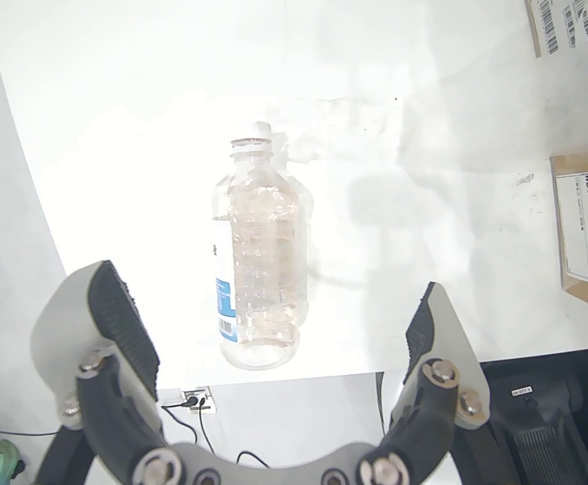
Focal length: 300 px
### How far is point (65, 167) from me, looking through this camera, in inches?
11.1 in.

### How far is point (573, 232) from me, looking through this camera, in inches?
8.6 in.

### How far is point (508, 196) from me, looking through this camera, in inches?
9.4 in.

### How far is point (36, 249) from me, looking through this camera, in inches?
39.3 in.

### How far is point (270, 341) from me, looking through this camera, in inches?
9.2 in.

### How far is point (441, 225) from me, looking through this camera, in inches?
9.9 in.

